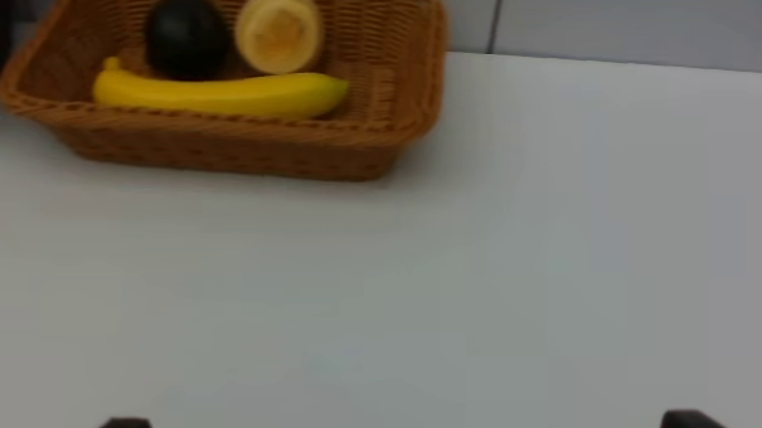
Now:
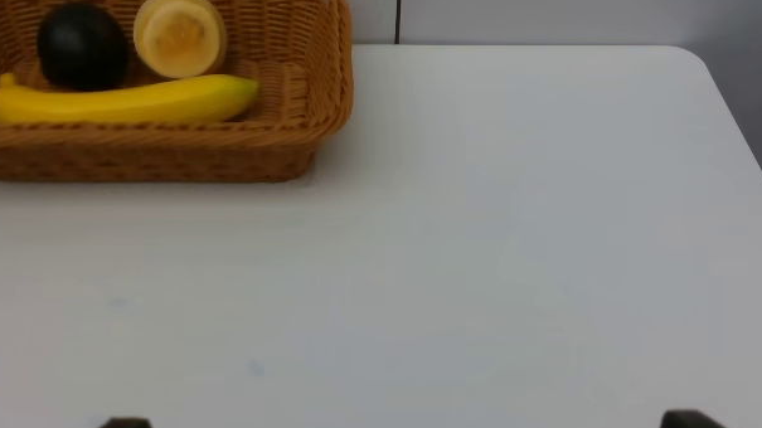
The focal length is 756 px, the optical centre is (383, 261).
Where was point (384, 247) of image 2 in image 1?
[458, 257]
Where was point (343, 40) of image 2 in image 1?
[438, 47]
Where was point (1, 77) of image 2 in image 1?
[107, 60]
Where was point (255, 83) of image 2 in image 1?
[345, 83]
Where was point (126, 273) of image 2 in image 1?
[204, 259]
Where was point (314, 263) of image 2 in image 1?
[386, 267]
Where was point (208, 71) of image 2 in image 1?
[302, 68]
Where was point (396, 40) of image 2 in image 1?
[490, 50]
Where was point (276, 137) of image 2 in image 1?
[361, 138]
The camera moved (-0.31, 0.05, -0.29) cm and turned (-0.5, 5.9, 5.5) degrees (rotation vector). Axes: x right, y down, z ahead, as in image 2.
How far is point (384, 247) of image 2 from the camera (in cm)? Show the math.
Match in image 1: (458, 257)
Lens distortion: small
Corrected for the turn = (458, 257) rotated by (0.5, -5.9, -5.5) degrees = (379, 247)
Parallax in x = 379 - 384 = -5 px, too small to triangulate
Depth by eye ≈ 50.6 cm
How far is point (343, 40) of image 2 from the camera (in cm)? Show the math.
Match in image 1: (438, 47)
Lens distortion: small
Corrected for the turn = (438, 47) rotated by (0.5, -5.9, -5.5) degrees = (339, 39)
Parallax in x = 339 - 343 = -4 px, too small to triangulate
Depth by eye ≈ 55.5 cm
